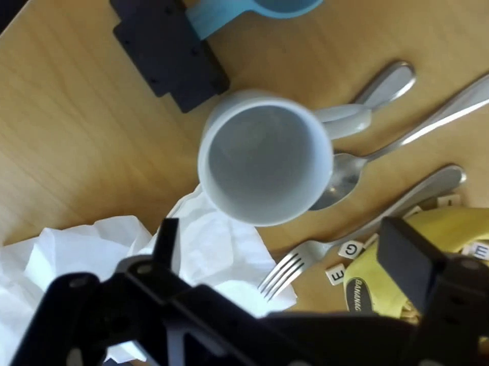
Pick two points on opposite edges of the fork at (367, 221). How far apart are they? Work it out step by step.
True span ≈ 20.9 cm
Edges: (258, 288), (459, 166)
Span in the image = sqrt((459 - 258)^2 + (288 - 166)^2) = 235 px
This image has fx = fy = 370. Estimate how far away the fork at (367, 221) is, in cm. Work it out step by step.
Distance from the camera = focal length * true span / span in the image = 370 * 20.9 / 235 = 32.9 cm
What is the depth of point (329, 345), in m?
0.086
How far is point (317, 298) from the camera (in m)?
0.378
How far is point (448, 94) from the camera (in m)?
0.309
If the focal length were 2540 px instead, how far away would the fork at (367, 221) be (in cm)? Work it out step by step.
Distance from the camera = focal length * true span / span in the image = 2540 * 20.9 / 235 = 225.9 cm
